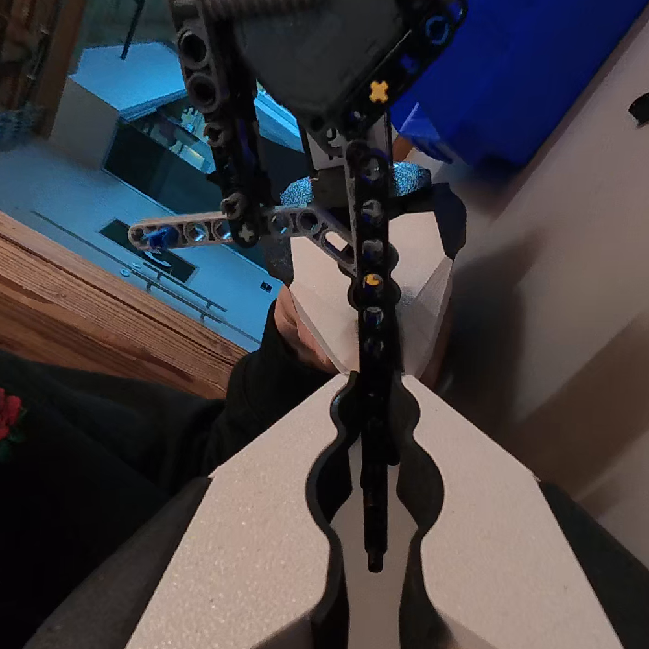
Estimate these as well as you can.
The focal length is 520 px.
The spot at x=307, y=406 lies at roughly 114 mm from the camera.
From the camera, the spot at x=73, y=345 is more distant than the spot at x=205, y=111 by 736 mm.
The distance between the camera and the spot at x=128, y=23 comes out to 5784 mm.
